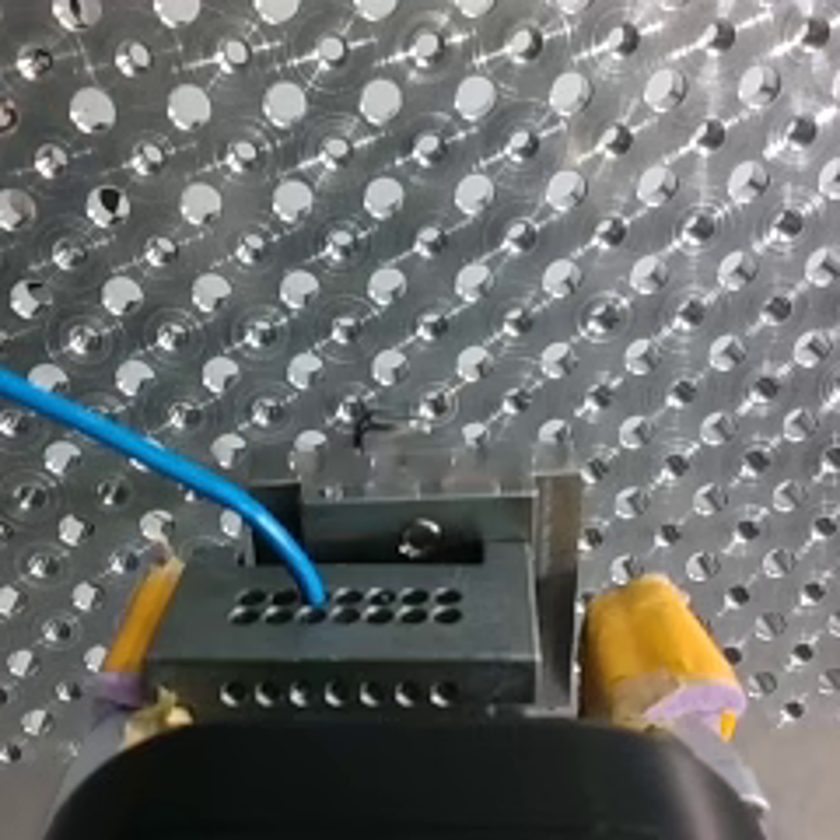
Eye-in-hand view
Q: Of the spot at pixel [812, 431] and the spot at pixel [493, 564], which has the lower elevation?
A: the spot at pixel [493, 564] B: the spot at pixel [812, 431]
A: B
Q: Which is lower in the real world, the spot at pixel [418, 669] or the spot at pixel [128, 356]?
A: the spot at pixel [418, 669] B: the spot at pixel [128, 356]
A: B
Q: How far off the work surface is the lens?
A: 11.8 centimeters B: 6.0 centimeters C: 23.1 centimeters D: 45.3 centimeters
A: C
